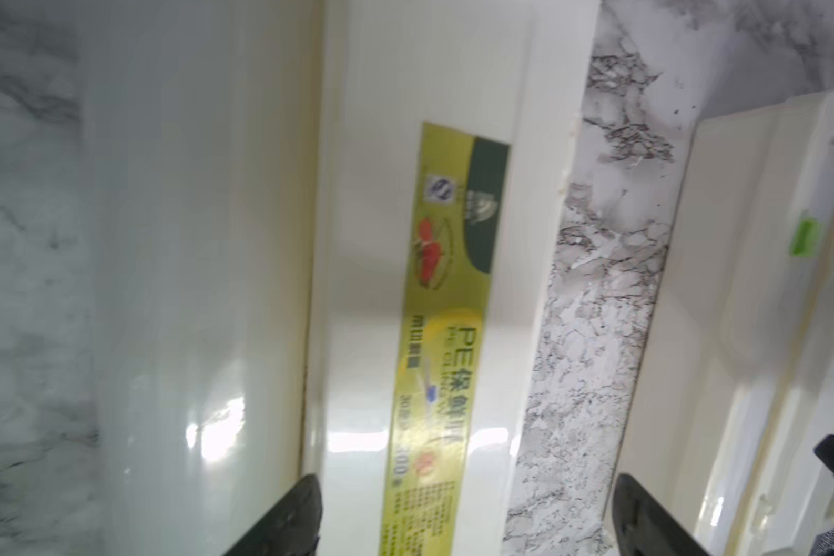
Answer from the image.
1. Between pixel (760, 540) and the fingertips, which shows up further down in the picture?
Pixel (760, 540).
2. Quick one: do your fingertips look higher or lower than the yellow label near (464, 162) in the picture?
Lower.
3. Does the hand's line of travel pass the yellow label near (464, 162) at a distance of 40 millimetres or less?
Nope.
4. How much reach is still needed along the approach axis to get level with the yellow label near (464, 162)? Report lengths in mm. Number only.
50
